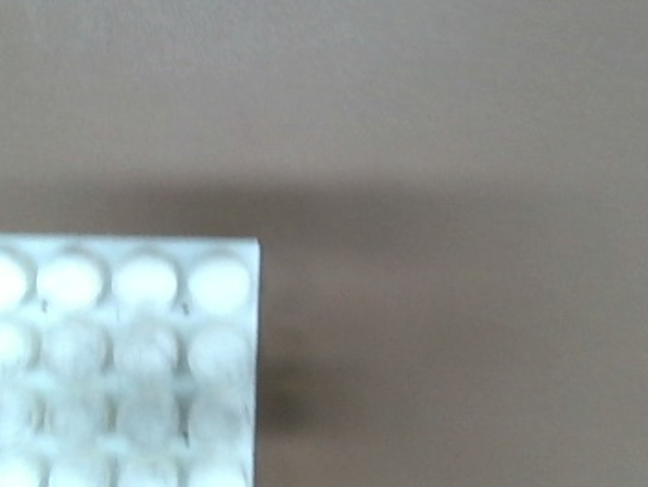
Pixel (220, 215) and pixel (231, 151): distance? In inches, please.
1.1 in
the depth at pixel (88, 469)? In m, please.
0.305 m
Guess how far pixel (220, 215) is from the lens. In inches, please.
12.0 in
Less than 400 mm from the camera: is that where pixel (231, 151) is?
yes
